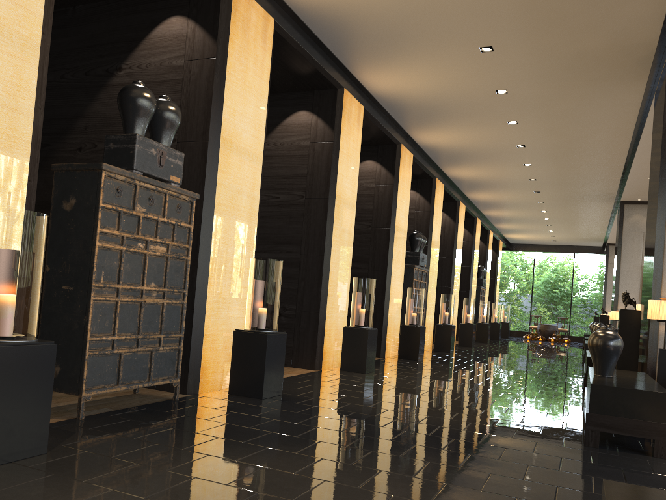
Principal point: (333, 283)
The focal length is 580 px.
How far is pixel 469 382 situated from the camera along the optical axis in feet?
27.4

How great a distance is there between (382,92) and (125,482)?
762 cm

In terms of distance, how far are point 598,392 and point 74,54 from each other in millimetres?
6417

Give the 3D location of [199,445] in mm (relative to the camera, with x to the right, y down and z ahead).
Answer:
(-887, 1071, 3821)

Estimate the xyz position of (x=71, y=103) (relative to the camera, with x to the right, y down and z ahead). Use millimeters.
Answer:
(-2941, -2031, 6469)

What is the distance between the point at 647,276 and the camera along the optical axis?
285 inches

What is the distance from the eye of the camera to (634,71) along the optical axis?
7.69 meters

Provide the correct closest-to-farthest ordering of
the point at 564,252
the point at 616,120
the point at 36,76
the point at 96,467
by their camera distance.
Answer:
the point at 96,467
the point at 36,76
the point at 616,120
the point at 564,252

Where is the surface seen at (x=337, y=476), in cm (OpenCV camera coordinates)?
(3, 113, 340)

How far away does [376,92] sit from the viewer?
9.17m

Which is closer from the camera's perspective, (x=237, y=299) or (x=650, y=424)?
(x=650, y=424)

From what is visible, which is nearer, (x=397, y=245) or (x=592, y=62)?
(x=592, y=62)

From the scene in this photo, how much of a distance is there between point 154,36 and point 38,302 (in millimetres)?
3834

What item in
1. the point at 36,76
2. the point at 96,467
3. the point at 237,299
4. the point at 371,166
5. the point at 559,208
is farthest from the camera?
the point at 559,208

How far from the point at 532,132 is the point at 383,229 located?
3250mm

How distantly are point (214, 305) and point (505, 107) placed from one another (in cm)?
618

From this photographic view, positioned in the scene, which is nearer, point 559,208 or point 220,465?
point 220,465

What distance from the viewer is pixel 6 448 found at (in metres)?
3.14

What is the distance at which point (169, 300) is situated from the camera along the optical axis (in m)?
5.12

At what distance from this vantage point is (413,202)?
45.8ft

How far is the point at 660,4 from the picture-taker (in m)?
6.02

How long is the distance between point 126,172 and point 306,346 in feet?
14.6

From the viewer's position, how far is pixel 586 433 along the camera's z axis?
187 inches
